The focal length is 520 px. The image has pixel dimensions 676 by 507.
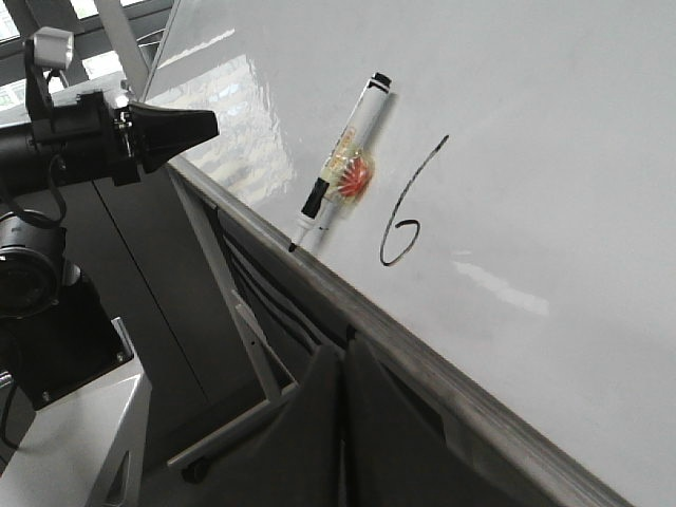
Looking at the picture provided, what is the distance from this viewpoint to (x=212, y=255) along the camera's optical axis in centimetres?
107.3

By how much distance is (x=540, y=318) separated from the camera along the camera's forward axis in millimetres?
245

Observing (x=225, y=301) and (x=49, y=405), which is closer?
(x=49, y=405)

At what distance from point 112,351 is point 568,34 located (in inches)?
18.41

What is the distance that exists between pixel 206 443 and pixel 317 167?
3.828ft

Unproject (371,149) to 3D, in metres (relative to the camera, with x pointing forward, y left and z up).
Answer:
(0.371, -0.021, 0.067)

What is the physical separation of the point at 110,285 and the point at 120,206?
183 mm

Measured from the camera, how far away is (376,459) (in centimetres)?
6.9

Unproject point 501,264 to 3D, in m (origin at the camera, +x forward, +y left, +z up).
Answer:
(0.267, -0.082, -0.011)

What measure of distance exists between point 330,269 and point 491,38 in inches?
7.25

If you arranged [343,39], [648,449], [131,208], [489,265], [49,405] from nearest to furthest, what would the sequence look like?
[648,449] → [489,265] → [343,39] → [49,405] → [131,208]

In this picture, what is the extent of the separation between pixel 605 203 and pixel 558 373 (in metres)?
0.079

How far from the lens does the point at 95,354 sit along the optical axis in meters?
0.492

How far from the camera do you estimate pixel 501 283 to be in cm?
26.5

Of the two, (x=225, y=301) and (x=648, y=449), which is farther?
(x=225, y=301)

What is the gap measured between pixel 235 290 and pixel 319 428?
1.091 meters

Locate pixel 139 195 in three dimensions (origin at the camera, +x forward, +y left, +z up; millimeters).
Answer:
(1046, 407, 94)

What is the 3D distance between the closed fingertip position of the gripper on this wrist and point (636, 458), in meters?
0.153

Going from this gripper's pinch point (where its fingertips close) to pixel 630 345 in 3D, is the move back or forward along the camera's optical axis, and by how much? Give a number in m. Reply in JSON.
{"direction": "forward", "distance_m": 0.096}

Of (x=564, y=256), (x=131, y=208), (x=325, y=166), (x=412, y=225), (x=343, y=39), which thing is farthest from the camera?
(x=131, y=208)

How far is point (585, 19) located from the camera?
10.33 inches

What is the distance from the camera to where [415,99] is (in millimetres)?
347

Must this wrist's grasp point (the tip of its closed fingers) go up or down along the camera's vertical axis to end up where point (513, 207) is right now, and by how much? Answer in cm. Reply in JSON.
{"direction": "up", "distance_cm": 5.0}

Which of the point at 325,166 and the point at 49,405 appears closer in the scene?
the point at 325,166

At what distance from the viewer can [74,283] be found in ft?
1.525

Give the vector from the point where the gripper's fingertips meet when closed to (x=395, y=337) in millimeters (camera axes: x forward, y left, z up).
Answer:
(188, -31, -24)

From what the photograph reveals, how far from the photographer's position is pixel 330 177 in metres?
0.364
